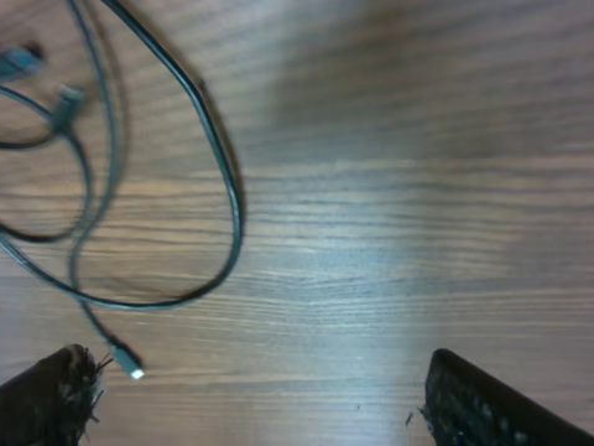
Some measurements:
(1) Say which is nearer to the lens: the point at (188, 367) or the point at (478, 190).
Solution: Should be the point at (478, 190).
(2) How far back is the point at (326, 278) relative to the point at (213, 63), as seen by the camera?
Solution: Looks like 5.7 cm.
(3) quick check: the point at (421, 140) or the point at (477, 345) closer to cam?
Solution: The point at (421, 140) is nearer.
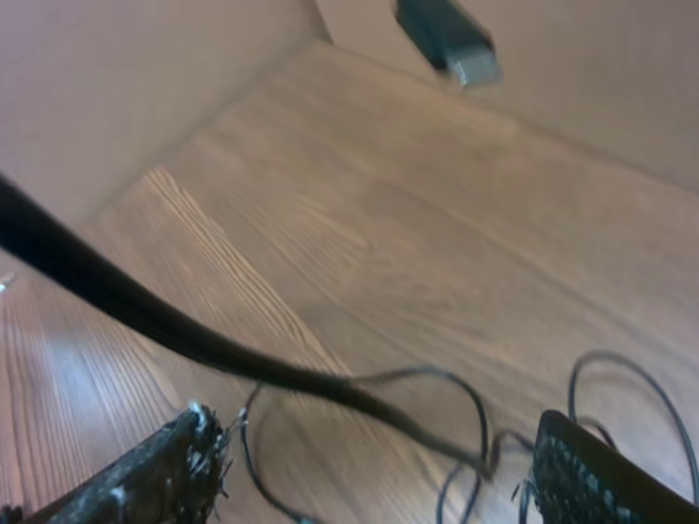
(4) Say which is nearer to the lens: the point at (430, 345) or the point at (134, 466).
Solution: Should be the point at (134, 466).
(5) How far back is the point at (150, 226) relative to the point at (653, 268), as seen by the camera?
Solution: Looks like 33.6 cm.
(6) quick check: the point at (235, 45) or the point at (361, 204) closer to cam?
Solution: The point at (361, 204) is nearer.
